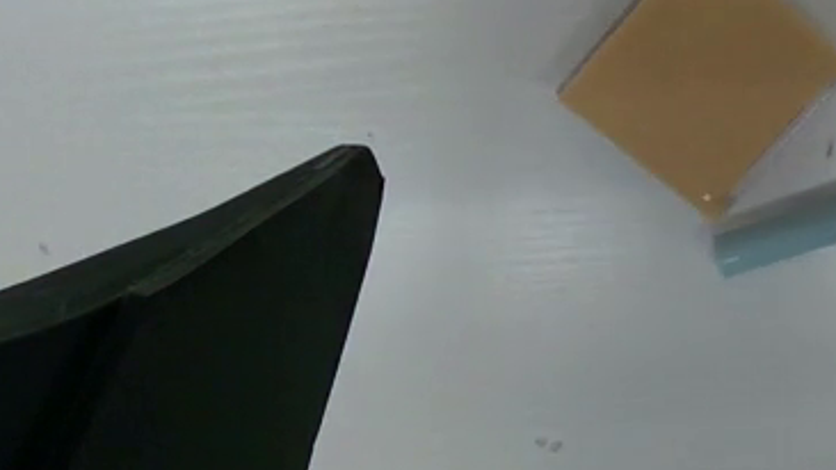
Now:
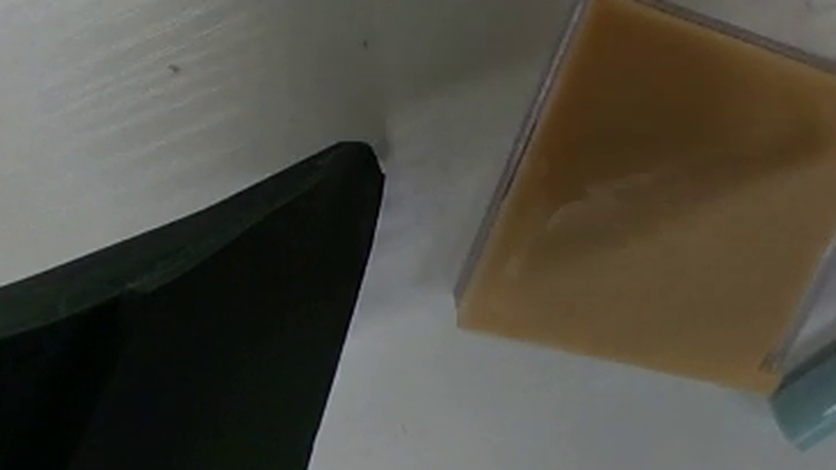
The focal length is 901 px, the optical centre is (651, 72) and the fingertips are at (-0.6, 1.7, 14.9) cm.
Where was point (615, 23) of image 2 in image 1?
out of view
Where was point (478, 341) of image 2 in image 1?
[565, 112]
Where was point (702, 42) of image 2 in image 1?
out of view
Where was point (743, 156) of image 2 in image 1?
[746, 61]
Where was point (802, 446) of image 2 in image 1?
[726, 271]
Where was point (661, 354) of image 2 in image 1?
[662, 164]
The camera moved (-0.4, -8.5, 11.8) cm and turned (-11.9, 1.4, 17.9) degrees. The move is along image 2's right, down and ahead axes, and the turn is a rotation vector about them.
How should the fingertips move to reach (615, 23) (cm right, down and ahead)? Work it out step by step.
Match in image 1: out of view, so can't triangulate
Depth by eye ≈ 14.5 cm
Right of the camera = (x - centre x) · depth / focal length = (615 - 651) · 14.5 / 901 = -0.6 cm
Down from the camera = (y - centre y) · depth / focal length = (23 - 72) · 14.5 / 901 = -0.8 cm
Offset = (right, down, depth) - fingertips = (-0.6, -0.8, 14.5) - (-0.6, 1.7, 14.9) = (0.0, -2.5, -0.4) cm
If I closed now, would that point be between the fingertips? no
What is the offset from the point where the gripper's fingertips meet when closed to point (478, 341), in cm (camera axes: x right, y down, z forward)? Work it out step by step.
Match in image 1: (565, 112)
Lens distortion: small
Without the rotation = (565, 112) rotated by (11.9, -1.4, -17.9) degrees = (529, -45)
Shift in y = -45 - 341 = -386 px
Pixels from centre = -45 - 72 = -117 px
Depth = (focal length · move down - pixels from centre · move ahead) / shift = (901 · (-8.5) - (-117) · 11.8) / (-386) = (-7658.5 - (-1380.6)) / (-386) = -6277.9 / (-386) = 16.3 cm
Right of the camera = (x - centre x) · depth / focal length = (478 - 651) · 16.3 / 901 = -3.1 cm
Down from the camera = (y - centre y) · depth / focal length = (341 - 72) · 16.3 / 901 = 4.9 cm
Offset = (right, down, depth) - fingertips = (-3.1, 4.9, 16.3) - (-0.6, 1.7, 14.9) = (-2.5, 3.2, 1.4) cm
If I closed now, would that point be between the fingertips? no
